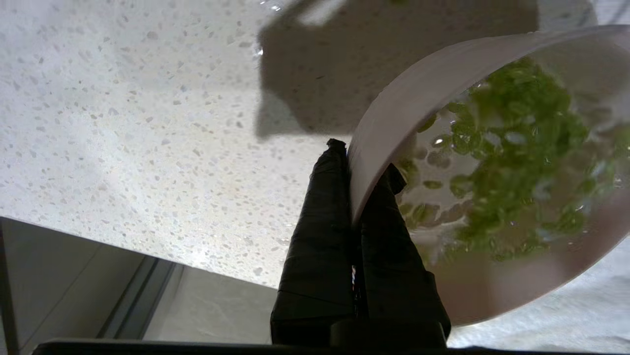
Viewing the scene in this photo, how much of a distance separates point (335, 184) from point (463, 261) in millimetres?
98

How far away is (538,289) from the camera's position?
0.162 metres

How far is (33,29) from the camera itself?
143 millimetres

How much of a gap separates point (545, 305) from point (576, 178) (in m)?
0.172

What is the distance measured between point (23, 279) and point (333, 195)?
461 mm

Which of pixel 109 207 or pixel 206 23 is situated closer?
pixel 206 23

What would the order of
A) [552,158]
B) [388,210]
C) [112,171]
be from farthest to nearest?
[112,171], [552,158], [388,210]

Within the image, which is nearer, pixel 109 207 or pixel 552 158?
pixel 552 158

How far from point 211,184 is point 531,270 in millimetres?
181

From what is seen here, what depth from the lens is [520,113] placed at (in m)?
0.136

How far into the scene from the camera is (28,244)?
1.208ft

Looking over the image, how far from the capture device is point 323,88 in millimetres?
166

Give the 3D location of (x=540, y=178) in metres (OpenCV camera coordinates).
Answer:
(0.103, -0.002, 0.147)

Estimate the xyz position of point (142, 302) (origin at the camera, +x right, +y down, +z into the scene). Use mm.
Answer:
(-492, 339, 900)

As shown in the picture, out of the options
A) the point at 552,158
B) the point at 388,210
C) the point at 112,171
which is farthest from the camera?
the point at 112,171

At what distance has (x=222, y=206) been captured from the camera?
0.673 feet

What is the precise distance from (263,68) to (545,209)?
0.498 ft

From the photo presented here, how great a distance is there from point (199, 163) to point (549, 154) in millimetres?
177

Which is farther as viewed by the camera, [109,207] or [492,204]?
[109,207]

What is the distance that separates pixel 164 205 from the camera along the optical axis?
0.201 meters

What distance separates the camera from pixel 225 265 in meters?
0.235

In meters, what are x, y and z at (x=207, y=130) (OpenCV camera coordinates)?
(-0.060, -0.028, 0.175)

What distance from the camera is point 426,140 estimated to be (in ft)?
0.478
